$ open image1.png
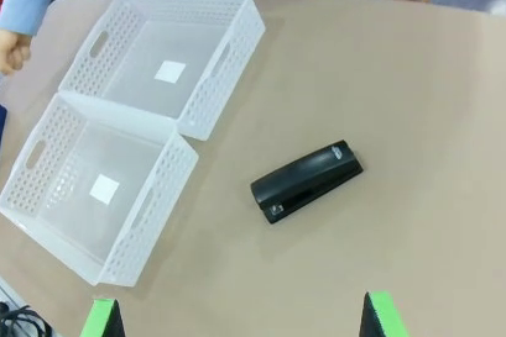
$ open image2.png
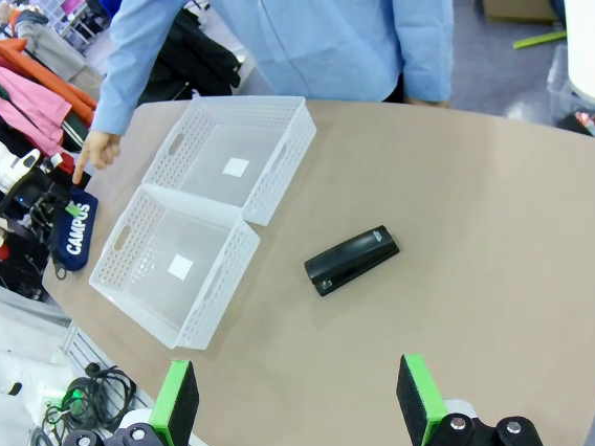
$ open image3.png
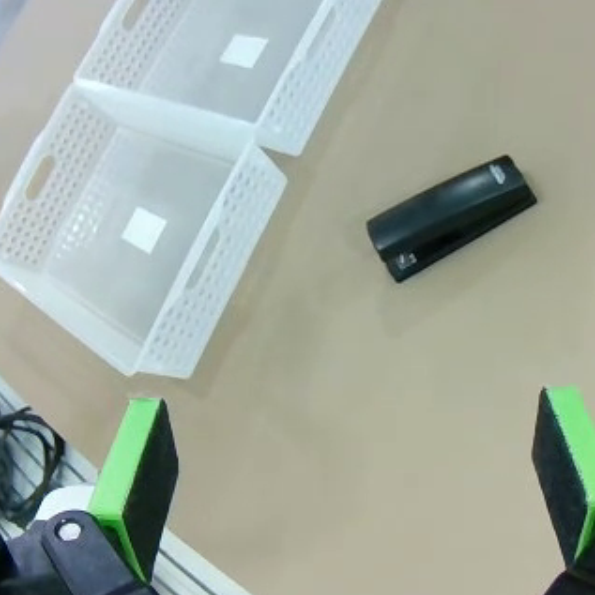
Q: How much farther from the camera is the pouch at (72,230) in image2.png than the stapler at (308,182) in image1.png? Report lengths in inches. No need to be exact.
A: 14 inches.
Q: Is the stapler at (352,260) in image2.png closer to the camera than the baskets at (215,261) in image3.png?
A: Yes.
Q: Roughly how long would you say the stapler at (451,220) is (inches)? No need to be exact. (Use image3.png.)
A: 4 inches.
